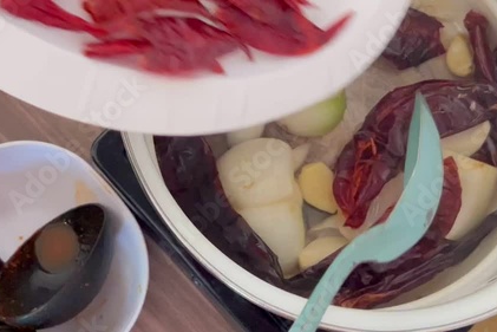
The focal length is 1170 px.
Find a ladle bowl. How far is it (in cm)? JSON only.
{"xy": [58, 286], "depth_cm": 67.7}
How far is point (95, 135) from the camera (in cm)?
72.5
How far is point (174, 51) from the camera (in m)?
0.58
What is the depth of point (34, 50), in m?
0.56
